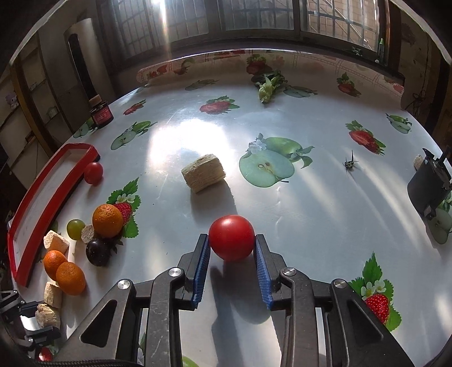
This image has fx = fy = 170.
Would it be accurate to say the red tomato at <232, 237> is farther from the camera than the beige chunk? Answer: no
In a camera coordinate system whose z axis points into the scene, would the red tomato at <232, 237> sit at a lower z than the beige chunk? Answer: yes
